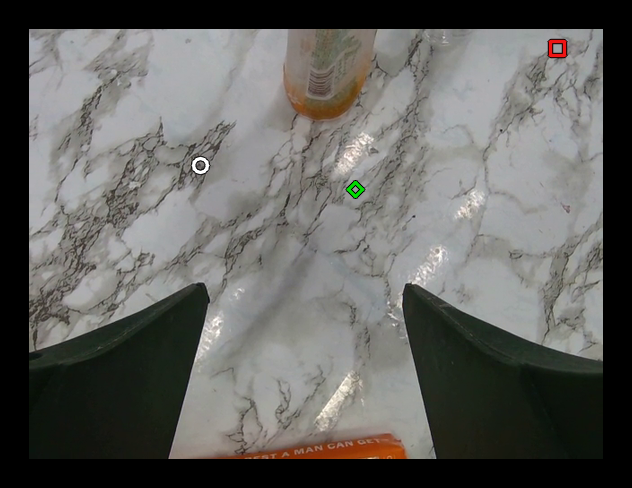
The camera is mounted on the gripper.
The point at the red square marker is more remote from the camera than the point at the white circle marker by 5.8cm.
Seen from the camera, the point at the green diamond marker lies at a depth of 29.1cm.
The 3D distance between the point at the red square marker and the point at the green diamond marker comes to 25.2cm.
